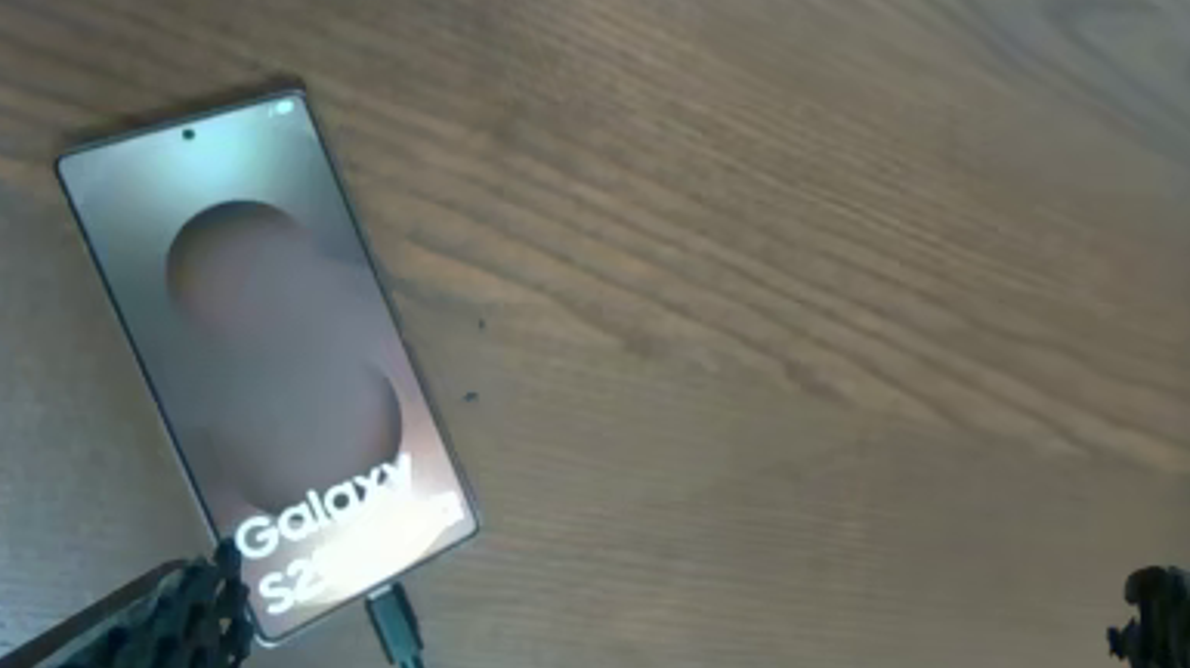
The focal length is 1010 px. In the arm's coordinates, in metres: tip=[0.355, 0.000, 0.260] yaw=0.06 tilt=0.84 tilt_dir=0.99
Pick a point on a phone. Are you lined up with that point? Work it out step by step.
Phone: at (230, 252)
Spot straight below the gripper: (238, 498)
Offset right in the image ≈ -0.009 m
Offset up in the image ≈ 0.076 m
Image right, in the arm's axes = (cos(yaw), sin(yaw)) = (cos(0.06), sin(0.06)) = (0.998, 0.060)
Image up, in the arm's axes = (-sin(yaw), cos(yaw)) = (-0.060, 0.998)
Move = offset right × image right + offset up × image up = -0.009 × (0.998, 0.060) + 0.076 × (-0.060, 0.998) = (-0.014, 0.075) m
Goal = tip + move = (0.355, 0.000) + (-0.014, 0.075) = (0.341, 0.075) m
Distance to move = √((-0.014)² + 0.075²) = 0.076 m
Lined up (within 0.02 m)? 0.076 ≥ 0.02, so no
